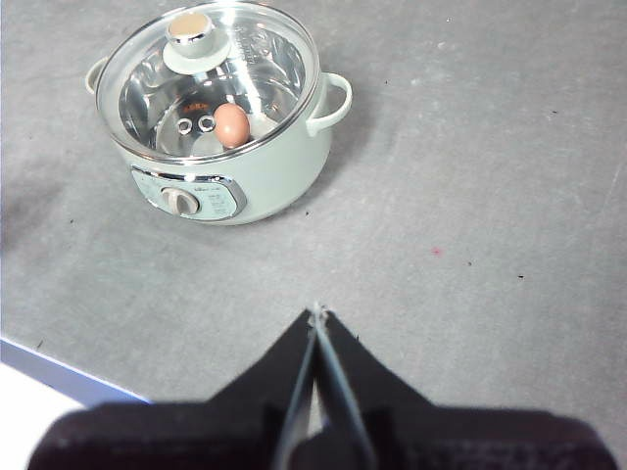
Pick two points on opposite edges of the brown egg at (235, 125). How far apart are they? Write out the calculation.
Actual span: about 3.8 cm
Opposite edges: (216, 125), (249, 125)
Span in pixels = 249 - 216 = 33 px
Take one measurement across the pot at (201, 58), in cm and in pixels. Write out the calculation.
Actual span: about 25.5 cm
Opposite edges: (153, 20), (293, 200)
Span in pixels = sqrt((293 - 153)^2 + (200 - 20)^2) = 228 px
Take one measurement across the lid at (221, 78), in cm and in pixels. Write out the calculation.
Actual span: about 23.8 cm
Opposite edges: (97, 105), (317, 59)
Span in pixels = sqrt((317 - 97)^2 + (105 - 59)^2) = 225 px
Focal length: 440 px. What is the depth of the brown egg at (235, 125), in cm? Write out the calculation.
Distance = focal length * actual span / span in pixels = 440 * 3.8 / 33 = 50.7 cm
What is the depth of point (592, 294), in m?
0.450
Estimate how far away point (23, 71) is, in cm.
70.5
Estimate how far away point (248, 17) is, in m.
0.488
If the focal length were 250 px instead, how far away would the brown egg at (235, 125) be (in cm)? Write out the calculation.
Distance = focal length * actual span / span in pixels = 250 * 3.8 / 33 = 28.8 cm
